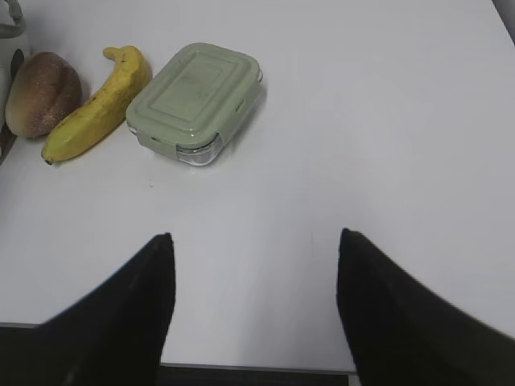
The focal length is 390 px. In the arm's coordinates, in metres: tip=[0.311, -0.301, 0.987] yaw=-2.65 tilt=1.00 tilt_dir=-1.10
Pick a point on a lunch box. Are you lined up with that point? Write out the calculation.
Lunch box: at (197, 100)
Going straight down, the gripper lands at: (241, 367)
Error right in the picture ≈ -0.047 m
Error up in the picture ≈ 0.235 m
Picture right, in the arm's axes = (cos(yaw), sin(yaw)) = (cos(-2.65), sin(-2.65)) = (-0.882, -0.472)
Picture up, in the arm's axes = (-sin(yaw), cos(yaw)) = (0.472, -0.882)
Move = error right · picture right + error up · picture up = -0.047 · (-0.882, -0.472) + 0.235 · (0.472, -0.882) = (0.152, -0.185) m
New position = tip + move = (0.311, -0.301) + (0.152, -0.185) = (0.463, -0.486) m
Length of the move = √(0.152² + (-0.185)²) = 0.239 m
Lined up (within 0.02 m)? 0.239 ≥ 0.02, so no
